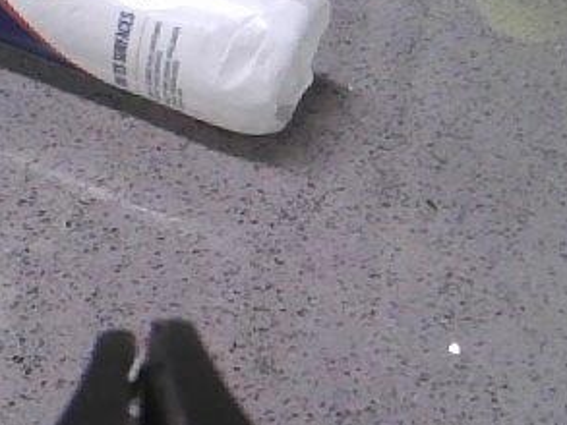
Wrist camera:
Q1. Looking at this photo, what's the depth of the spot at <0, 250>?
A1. Maybe 0.352 m.

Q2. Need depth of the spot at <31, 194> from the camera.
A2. Somewhere near 0.375 m.

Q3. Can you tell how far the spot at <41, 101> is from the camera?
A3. Estimated at 0.416 m.

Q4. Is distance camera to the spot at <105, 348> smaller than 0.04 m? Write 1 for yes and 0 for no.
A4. 0

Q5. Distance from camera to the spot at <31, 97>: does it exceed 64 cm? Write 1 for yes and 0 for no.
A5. 0

